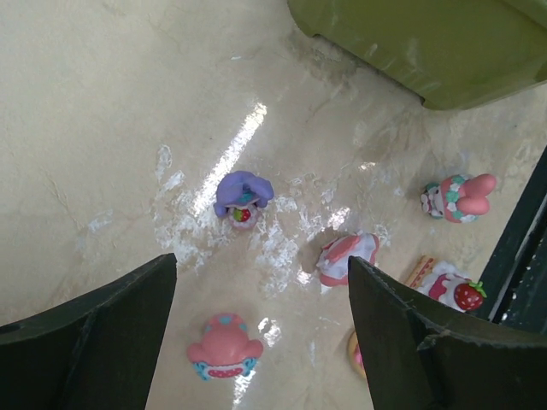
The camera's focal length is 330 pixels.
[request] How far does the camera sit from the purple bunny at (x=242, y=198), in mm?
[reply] 247
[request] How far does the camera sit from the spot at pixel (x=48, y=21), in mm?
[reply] 288
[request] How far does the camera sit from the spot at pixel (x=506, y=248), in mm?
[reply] 347
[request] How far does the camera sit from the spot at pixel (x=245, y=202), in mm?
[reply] 259
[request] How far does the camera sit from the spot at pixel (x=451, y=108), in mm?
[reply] 314
